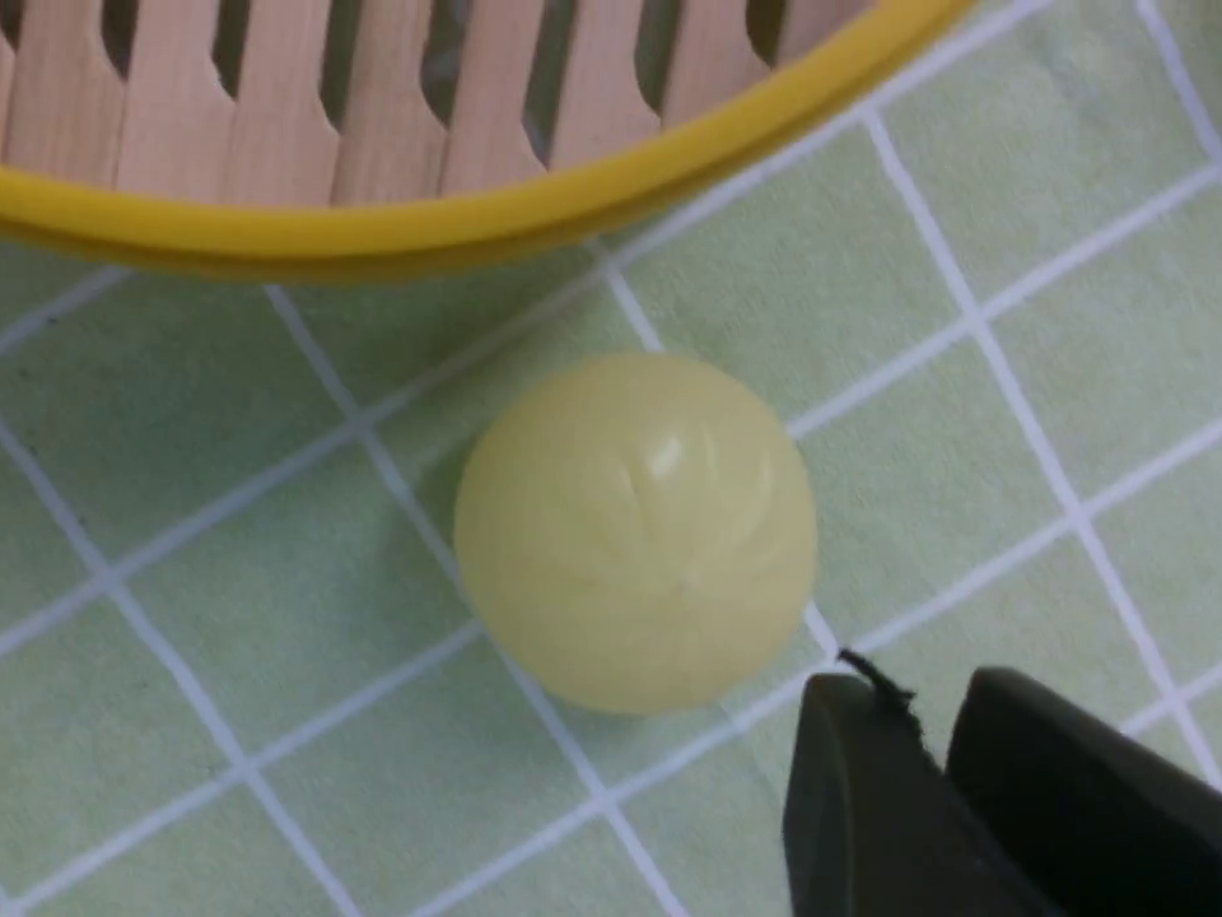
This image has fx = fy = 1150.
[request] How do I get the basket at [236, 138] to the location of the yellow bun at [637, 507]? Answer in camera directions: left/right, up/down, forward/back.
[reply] 5.2 cm to the right, 4.8 cm down, 0.5 cm forward
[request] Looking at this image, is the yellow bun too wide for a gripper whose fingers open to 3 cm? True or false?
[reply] true
